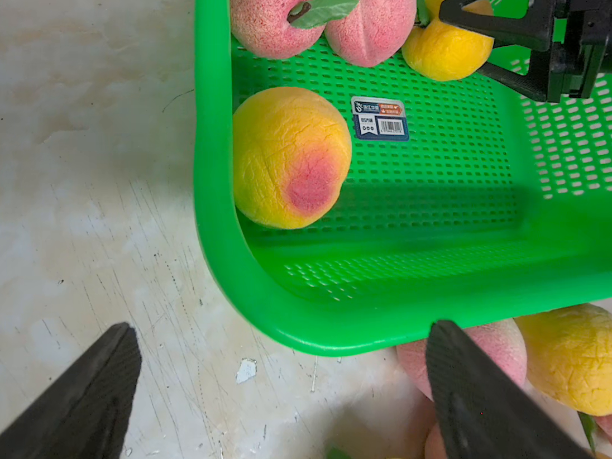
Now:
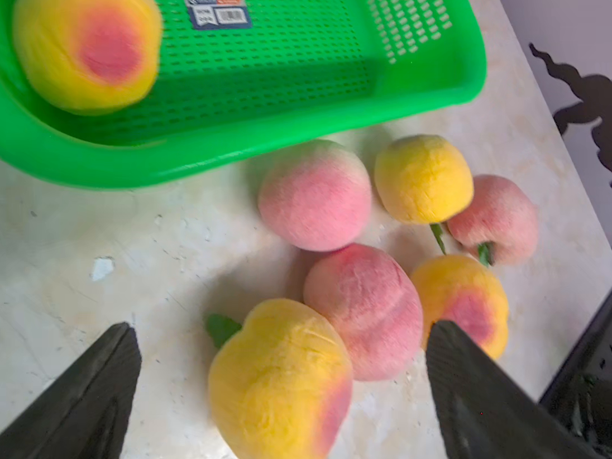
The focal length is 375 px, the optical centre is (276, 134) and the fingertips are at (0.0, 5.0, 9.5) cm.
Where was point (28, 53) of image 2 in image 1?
[241, 173]
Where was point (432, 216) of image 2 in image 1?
[587, 408]
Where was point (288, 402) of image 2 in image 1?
out of view
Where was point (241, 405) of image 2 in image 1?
out of view
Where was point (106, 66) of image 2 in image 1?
[305, 200]
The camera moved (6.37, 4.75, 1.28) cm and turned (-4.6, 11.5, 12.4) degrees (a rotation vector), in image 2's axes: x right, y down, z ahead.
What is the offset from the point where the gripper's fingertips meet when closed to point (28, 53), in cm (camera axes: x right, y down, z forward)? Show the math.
Match in image 1: (241, 173)
Lens distortion: small
Corrected for the turn = (241, 173) rotated by (4.6, -11.5, -12.4) degrees = (170, 159)
Shift in x = 170 - 28 = 142 px
Pixels from centre = 170 - 276 = -106 px
Depth = (focal length · move right - pixels from centre · move ahead) / shift = (375 · 6.37 - (-106) · 1.28) / 142 = (2388.75 - (-135.68)) / 142 = 2524.43 / 142 = 17.8 cm
Right of the camera ≈ -11.8 cm
Down from the camera ≈ -3.6 cm
From the fingertips = (right, down, depth) - fingertips = (-11.8, -3.6, 17.8) - (0.0, 5.0, 9.5) = (-11.8, -8.6, 8.3) cm
Would closing now pinch that exact spot? no
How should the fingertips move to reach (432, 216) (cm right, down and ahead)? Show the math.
Match in image 1: (587, 408)
Lens distortion: small
Corrected for the turn = (587, 408) rotated by (4.6, -11.5, -12.4) degrees = (505, 280)
Shift in x = 505 - 432 = 73 px
Pixels from centre = 505 - 276 = 229 px
Depth = (focal length · move right - pixels from centre · move ahead) / shift = (375 · 6.37 - 229 · 1.28) / 73 = (2388.75 - 293.12) / 73 = 2095.63 / 73 = 28.7 cm
Right of the camera ≈ 12.0 cm
Down from the camera ≈ 5.9 cm
From the fingertips = (right, down, depth) - fingertips = (12.0, 5.9, 28.7) - (0.0, 5.0, 9.5) = (12.0, 0.9, 19.2) cm
Would closing now pinch that exact spot? no
